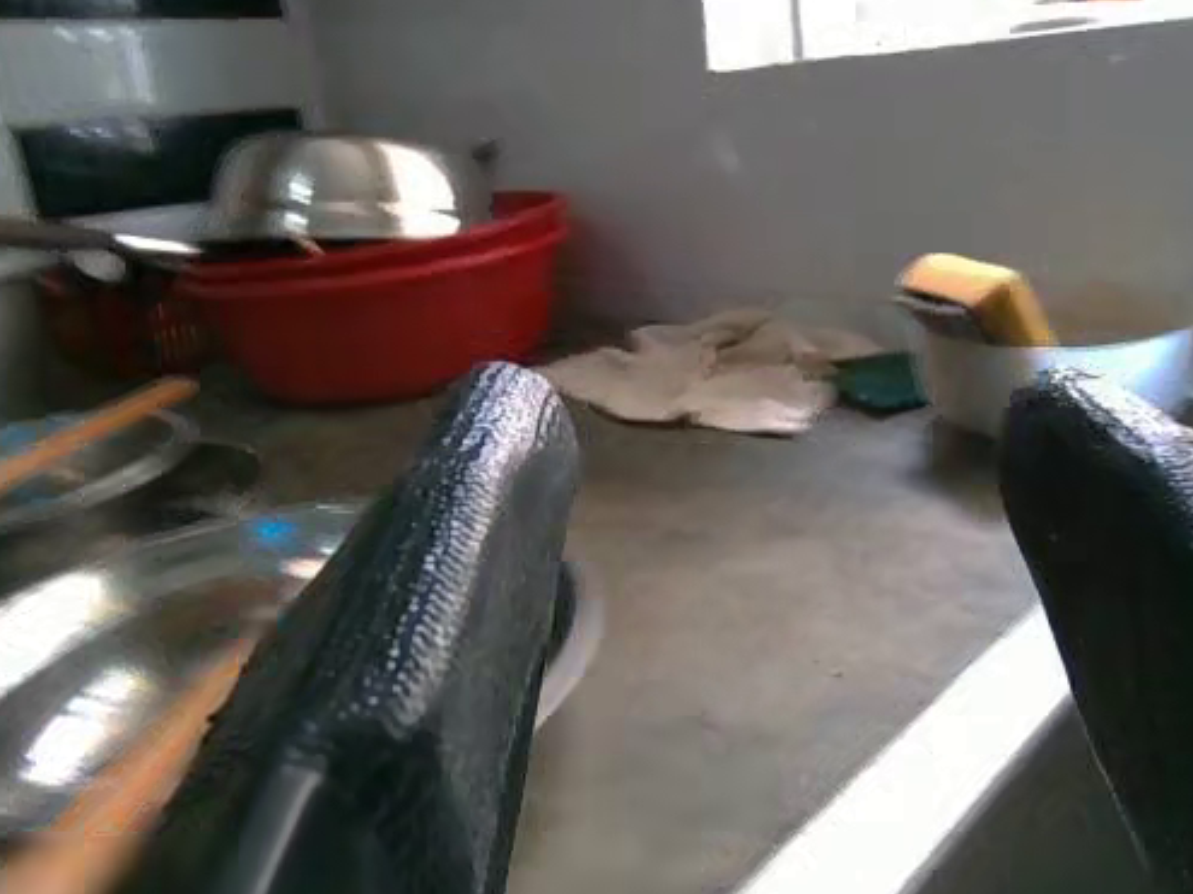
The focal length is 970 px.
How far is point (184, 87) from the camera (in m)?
1.012
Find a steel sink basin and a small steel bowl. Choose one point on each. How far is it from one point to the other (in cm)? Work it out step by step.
Steel sink basin: pixel (986, 810), depth ≈ 25.4 cm
Small steel bowl: pixel (324, 186), depth ≈ 67.0 cm
Offset across the image ≈ 40.3 cm
Depth offset = 67.0 − 25.4 = 41.6 cm
Total distance = √(offset across the image² + depth offset²) = √(40.3² + 41.6²) = 57.9 cm
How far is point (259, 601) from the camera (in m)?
0.333
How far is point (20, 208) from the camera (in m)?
0.924
